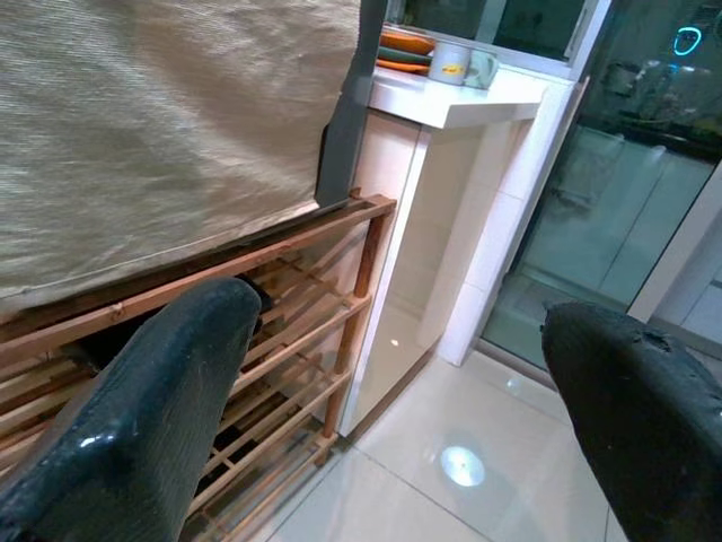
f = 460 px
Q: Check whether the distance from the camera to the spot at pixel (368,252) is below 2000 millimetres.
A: yes
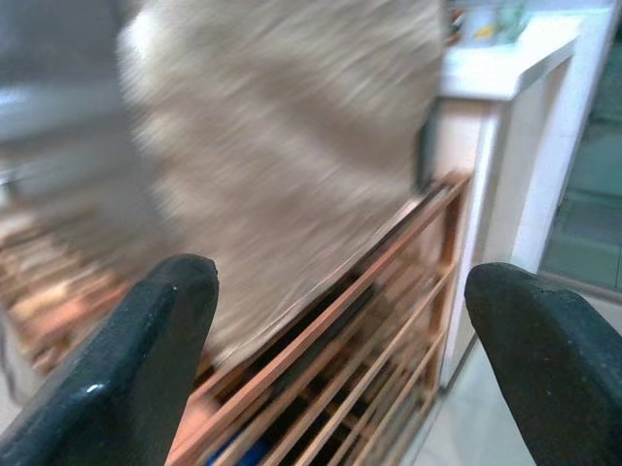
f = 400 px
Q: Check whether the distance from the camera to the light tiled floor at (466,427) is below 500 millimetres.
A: no
